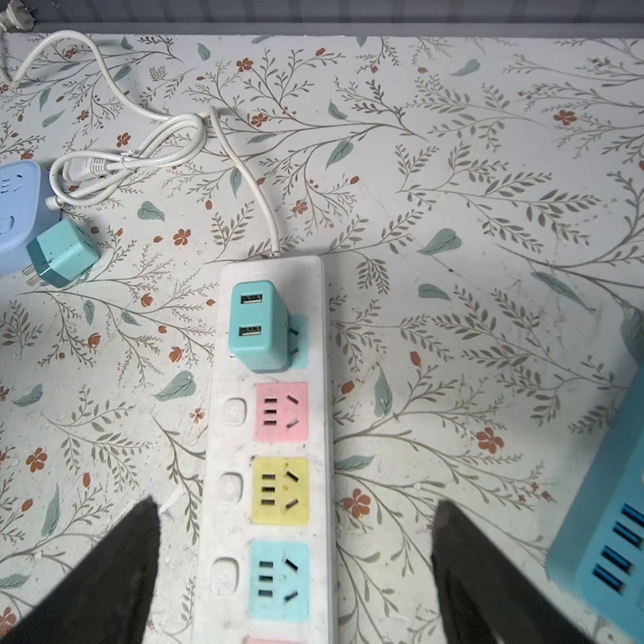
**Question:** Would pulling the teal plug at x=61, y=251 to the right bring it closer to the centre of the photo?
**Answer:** yes

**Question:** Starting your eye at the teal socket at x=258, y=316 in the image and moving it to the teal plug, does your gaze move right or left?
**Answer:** left

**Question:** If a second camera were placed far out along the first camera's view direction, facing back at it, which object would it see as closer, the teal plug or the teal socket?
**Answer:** the teal plug

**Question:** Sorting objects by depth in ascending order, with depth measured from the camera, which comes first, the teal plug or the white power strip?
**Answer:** the white power strip

